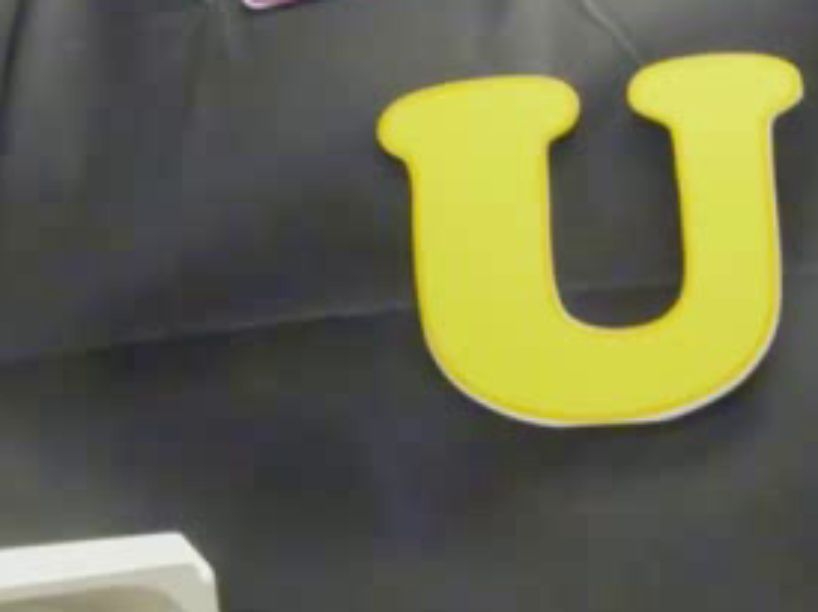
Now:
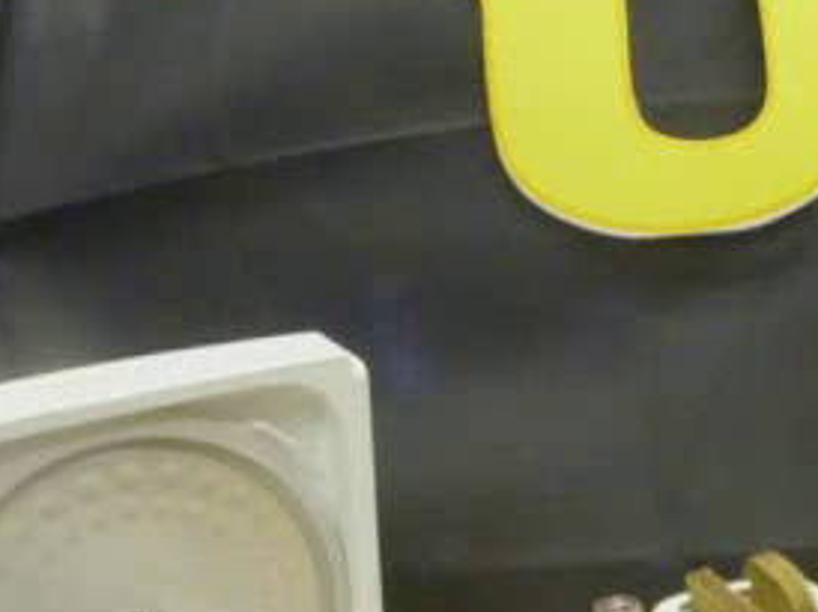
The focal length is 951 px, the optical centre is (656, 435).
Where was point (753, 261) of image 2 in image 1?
[677, 448]
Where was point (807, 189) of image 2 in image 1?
[724, 380]
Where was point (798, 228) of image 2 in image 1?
[718, 417]
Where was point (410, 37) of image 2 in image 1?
[353, 210]
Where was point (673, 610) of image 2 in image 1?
out of view
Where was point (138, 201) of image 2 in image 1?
[104, 354]
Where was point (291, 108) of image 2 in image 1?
[241, 276]
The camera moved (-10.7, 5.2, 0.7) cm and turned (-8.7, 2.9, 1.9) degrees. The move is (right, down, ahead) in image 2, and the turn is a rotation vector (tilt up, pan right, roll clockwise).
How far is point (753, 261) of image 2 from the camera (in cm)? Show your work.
In image 1: (677, 448)
Lens distortion: too large to triangulate
Estimated depth ≈ 74.2 cm
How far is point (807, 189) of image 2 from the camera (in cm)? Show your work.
In image 1: (724, 380)
Lens distortion: too large to triangulate
Estimated depth ≈ 72.6 cm
